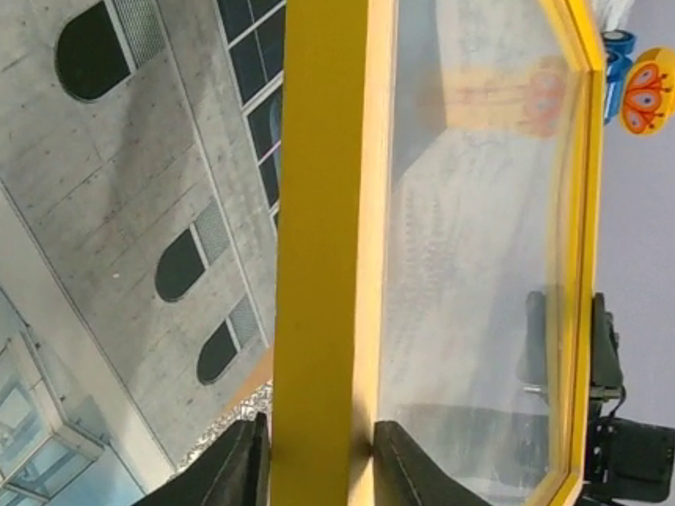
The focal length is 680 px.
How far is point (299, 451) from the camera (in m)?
0.128
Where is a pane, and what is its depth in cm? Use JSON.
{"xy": [3, 409], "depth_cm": 14.6}
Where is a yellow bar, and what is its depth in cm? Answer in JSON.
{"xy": [332, 21], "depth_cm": 12.6}
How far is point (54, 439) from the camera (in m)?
0.162
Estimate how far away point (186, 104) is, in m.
0.167
